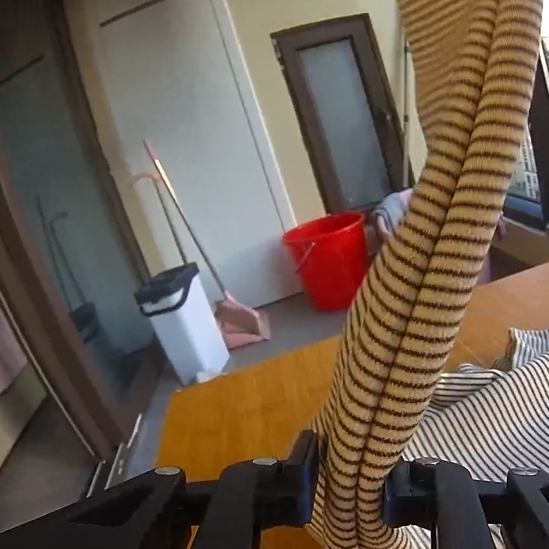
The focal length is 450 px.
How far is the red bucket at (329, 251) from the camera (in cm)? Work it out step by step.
True span ~ 28.2 cm
Opposite edges: (299, 274), (366, 252)
Span in the image = sqrt((366 - 299)**2 + (274 - 252)**2) = 71 px
Depth = focal length * true span / span in the image = 450 * 28.2 / 71 = 178.7 cm
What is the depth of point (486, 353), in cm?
34.2
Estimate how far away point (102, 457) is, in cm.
112.8
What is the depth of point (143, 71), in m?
1.497
